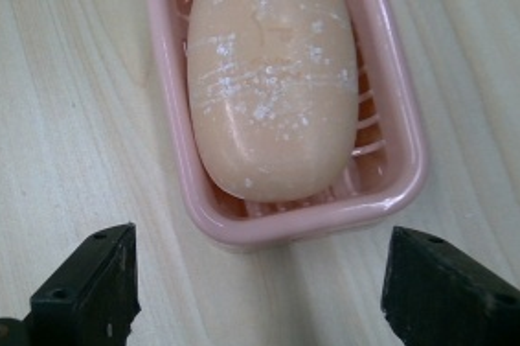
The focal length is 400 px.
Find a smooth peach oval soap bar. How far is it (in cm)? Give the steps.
Location: (272, 69)
Edge pixels: (190, 101), (357, 101)
Span in the image = 357 - 190 = 167 px
Physical span ~ 5.5 cm
Depth = focal length * physical span / span in the image = 400 * 5.5 / 167 = 13.2 cm
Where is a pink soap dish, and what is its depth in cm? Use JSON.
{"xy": [377, 186], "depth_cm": 14.2}
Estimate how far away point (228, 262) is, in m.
0.166
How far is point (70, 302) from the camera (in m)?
0.064
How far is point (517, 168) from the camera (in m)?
0.160
